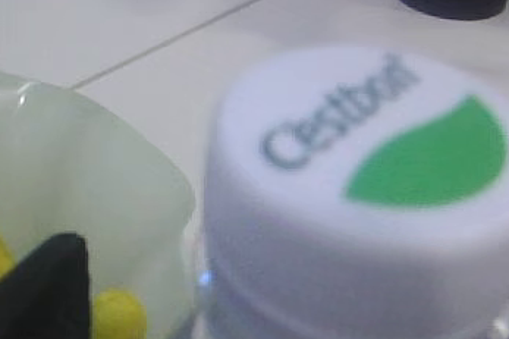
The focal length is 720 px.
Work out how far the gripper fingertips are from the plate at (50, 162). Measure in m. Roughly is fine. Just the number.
0.19
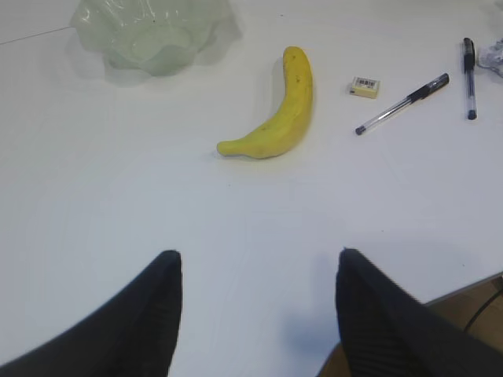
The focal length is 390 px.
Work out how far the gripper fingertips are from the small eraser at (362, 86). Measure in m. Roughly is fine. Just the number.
0.41
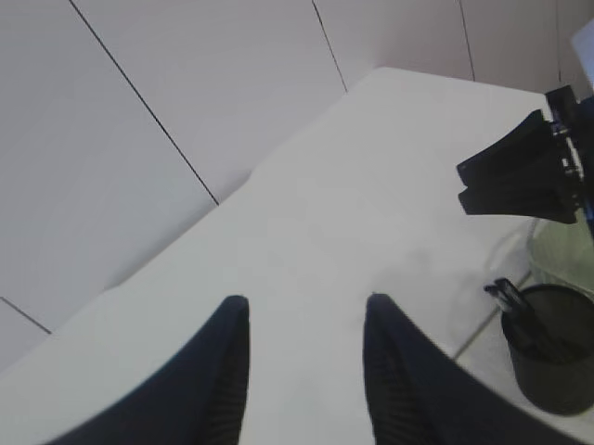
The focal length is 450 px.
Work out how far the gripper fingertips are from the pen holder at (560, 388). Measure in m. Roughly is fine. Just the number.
0.41
